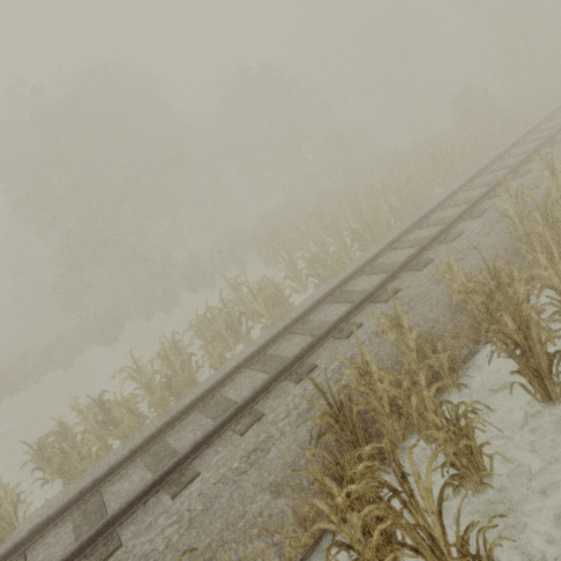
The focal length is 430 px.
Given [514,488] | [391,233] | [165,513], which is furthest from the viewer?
[391,233]

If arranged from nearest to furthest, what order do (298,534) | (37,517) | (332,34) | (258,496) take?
(298,534)
(258,496)
(37,517)
(332,34)

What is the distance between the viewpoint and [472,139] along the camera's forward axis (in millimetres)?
17694

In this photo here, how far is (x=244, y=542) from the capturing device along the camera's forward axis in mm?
5274

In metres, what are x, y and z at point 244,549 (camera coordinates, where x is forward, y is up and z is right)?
(5.23, -3.05, -0.39)

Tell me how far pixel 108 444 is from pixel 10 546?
3596 millimetres

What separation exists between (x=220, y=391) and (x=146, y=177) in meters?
19.9

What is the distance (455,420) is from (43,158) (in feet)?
91.3

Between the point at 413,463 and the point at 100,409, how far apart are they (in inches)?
381

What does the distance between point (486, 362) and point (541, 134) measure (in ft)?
38.2

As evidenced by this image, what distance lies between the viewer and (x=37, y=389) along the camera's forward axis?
24662mm

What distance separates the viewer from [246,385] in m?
8.48

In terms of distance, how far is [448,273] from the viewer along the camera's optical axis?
23.6ft

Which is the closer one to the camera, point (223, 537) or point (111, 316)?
point (223, 537)

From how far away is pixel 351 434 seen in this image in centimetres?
550

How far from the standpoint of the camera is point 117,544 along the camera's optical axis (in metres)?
6.01

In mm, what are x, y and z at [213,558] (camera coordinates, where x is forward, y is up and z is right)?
(5209, -3124, -733)

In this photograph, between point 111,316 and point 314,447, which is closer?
point 314,447

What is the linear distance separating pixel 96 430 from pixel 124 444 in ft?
5.97

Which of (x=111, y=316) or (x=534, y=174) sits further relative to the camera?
(x=111, y=316)

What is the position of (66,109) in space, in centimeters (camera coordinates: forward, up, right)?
(2354, 932, -1151)

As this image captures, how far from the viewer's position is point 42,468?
36.6ft
